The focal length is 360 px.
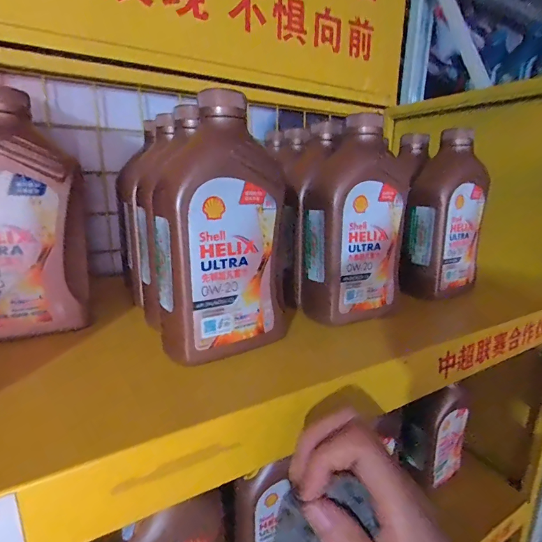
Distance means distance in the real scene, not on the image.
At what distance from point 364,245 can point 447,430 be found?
409mm

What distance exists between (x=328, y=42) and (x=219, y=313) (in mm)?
578

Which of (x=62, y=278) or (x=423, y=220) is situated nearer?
(x=62, y=278)

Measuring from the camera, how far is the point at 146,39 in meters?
0.50

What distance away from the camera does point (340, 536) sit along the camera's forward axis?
19.1 centimetres

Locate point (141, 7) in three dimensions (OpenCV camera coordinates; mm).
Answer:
(-175, -356, 484)

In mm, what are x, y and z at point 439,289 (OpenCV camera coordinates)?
(226, 24, 480)

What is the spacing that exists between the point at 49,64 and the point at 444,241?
562 mm

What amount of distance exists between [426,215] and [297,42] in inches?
15.19

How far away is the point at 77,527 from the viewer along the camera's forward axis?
0.645 feet

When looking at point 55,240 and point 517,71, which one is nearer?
point 55,240

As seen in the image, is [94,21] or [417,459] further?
[417,459]

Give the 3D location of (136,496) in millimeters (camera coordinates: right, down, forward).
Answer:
(-78, 132, 209)

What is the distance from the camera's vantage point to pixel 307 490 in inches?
7.69

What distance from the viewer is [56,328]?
1.143ft

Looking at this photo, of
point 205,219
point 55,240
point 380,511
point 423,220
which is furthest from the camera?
point 423,220

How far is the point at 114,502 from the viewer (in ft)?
0.67

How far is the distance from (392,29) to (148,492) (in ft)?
2.76

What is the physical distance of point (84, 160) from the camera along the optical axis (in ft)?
1.72

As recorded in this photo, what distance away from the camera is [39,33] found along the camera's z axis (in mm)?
447

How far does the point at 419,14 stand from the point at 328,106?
0.30 m

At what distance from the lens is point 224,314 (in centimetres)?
29.7

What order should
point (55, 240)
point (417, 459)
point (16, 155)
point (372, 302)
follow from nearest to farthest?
1. point (16, 155)
2. point (55, 240)
3. point (372, 302)
4. point (417, 459)
